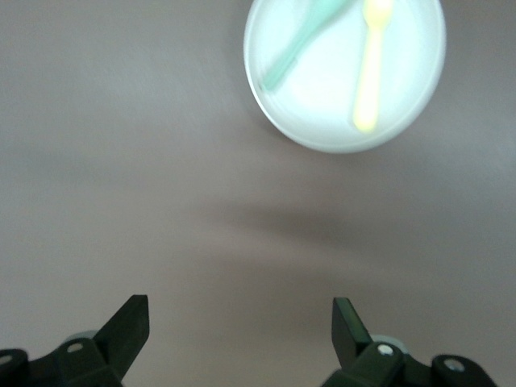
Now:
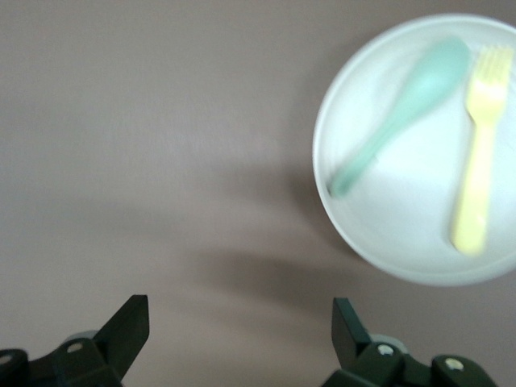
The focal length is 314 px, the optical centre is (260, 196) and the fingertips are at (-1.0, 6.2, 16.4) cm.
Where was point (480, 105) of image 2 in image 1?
[372, 11]
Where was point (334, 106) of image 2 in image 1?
[260, 17]
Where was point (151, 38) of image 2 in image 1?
out of view
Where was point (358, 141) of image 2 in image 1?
[282, 46]
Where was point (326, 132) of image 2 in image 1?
[255, 39]
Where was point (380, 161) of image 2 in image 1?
[300, 62]
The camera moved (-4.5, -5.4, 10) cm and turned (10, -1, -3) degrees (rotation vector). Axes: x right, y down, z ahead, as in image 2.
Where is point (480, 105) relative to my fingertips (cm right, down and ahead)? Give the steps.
Match in image 1: (372, 11)
Lens distortion: small
With the camera's turn undone = (372, 11) rotated by (-10, 1, 3) degrees = (377, 83)
Parallax in x = 377 − 480 = -103 px
Pixels from centre = 377 − 260 = 117 px
Depth = (focal length × move right − pixels from centre × move ahead) ÷ parallax = (314 × (-4.5) − 117 × 10) ÷ (-103) = (-1413 − 1170) ÷ (-103) = -2583 ÷ (-103) = 25.1 cm
Right of the camera ≈ 17.9 cm
Down from the camera ≈ -7.4 cm
From the fingertips = (right, down, depth) − fingertips = (17.9, -7.4, 25.1) − (-1.0, 6.2, 16.4) = (18.9, -13.6, 8.7) cm
Between the fingers? no
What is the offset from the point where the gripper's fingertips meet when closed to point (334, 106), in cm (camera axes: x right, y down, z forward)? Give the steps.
Match in image 1: (260, 17)
Lens distortion: small
With the camera's turn undone = (260, 17) rotated by (-10, 1, 3) degrees = (273, 84)
Parallax in x = 273 − 334 = -61 px
Pixels from centre = 273 − 260 = 13 px
Depth = (focal length × move right − pixels from centre × move ahead) ÷ parallax = (314 × (-4.5) − 13 × 10) ÷ (-61) = (-1413 − 130) ÷ (-61) = -1543 ÷ (-61) = 25.3 cm
Right of the camera ≈ 6.0 cm
Down from the camera ≈ -7.4 cm
From the fingertips = (right, down, depth) − fingertips = (6.0, -7.4, 25.3) − (-1.0, 6.2, 16.4) = (7.0, -13.6, 8.9) cm
Between the fingers? no
